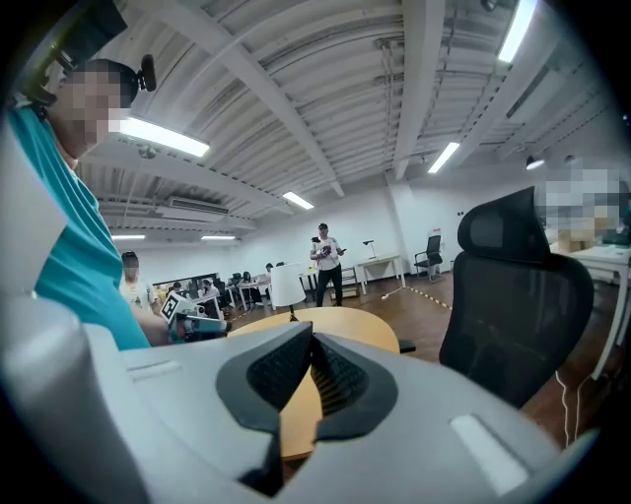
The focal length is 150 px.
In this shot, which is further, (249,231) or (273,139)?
(249,231)

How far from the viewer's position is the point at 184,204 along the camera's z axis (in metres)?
2.09

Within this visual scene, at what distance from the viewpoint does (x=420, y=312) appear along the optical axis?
1.65 meters

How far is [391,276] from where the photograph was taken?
134.77 inches

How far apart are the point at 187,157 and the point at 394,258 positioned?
396.9cm

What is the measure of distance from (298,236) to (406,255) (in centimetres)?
282.9

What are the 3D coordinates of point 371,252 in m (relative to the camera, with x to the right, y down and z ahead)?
(1.397, 0.084, 3.508)

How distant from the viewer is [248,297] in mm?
3665

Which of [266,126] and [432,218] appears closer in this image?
[266,126]

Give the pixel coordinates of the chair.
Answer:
(517,296)

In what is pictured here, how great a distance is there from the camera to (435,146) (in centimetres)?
232.1

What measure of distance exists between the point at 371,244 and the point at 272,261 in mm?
2751

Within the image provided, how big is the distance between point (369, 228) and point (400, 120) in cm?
237.0

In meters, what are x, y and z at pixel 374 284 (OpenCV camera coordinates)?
(1.426, 0.855, 3.345)

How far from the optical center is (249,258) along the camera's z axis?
443.3 cm

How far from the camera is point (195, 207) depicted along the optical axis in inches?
90.20

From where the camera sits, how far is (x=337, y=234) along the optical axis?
3749 millimetres

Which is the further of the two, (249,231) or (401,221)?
(249,231)
